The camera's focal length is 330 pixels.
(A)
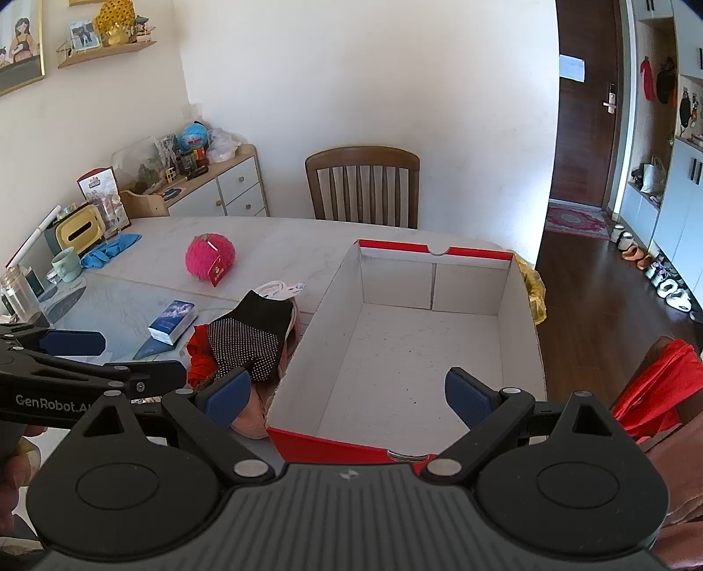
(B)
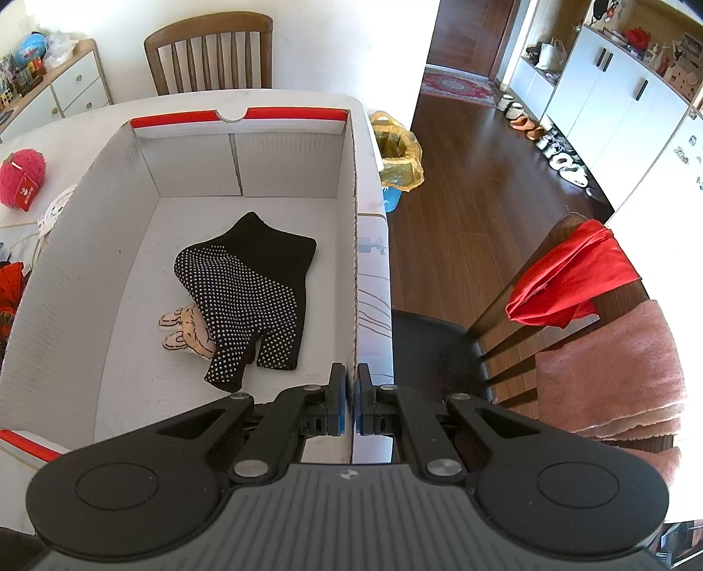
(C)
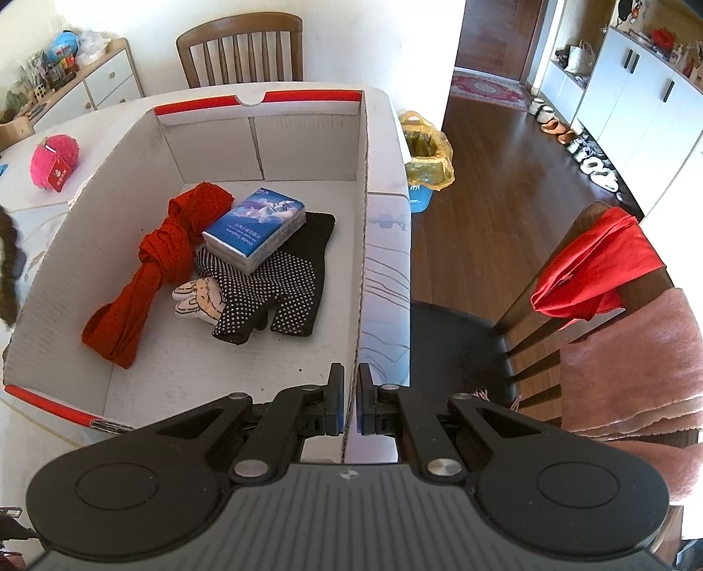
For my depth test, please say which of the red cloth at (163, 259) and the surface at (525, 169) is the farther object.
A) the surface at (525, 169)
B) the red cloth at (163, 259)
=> A)
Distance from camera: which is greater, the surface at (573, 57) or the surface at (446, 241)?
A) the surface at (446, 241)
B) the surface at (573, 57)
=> B)
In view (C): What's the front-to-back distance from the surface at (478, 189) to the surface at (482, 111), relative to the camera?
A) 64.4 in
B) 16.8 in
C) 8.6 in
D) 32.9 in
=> B)
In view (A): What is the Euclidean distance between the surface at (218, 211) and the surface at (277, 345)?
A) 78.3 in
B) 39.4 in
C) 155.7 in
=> B)
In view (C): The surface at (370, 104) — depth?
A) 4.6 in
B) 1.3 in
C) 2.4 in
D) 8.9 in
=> D)
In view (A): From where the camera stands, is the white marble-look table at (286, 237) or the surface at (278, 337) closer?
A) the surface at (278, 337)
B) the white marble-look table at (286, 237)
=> A)
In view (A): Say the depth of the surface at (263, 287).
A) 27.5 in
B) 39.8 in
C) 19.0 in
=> C)
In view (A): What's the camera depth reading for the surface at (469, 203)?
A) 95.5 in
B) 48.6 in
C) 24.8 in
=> B)
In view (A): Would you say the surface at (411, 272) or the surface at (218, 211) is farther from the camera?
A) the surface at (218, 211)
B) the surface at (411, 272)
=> A)
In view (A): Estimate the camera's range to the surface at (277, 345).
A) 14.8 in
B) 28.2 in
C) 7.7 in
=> A)
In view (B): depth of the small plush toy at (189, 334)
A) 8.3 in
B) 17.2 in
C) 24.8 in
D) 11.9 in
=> A)
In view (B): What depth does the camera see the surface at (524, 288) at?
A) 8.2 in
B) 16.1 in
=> B)
